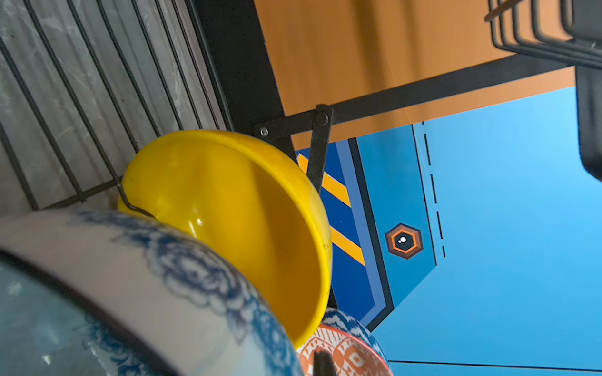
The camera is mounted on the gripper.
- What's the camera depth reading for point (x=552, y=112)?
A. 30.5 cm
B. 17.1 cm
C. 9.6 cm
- A. 30.5 cm
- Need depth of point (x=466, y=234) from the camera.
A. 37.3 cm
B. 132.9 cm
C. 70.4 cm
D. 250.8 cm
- A. 37.3 cm
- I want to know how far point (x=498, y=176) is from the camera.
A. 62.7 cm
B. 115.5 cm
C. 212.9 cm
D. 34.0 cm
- D. 34.0 cm
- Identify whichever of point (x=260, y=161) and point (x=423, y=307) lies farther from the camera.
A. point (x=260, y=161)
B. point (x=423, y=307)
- B. point (x=423, y=307)
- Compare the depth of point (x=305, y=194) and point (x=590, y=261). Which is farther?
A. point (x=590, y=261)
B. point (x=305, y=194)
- A. point (x=590, y=261)
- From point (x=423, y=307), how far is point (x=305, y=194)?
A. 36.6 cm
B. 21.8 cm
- A. 36.6 cm
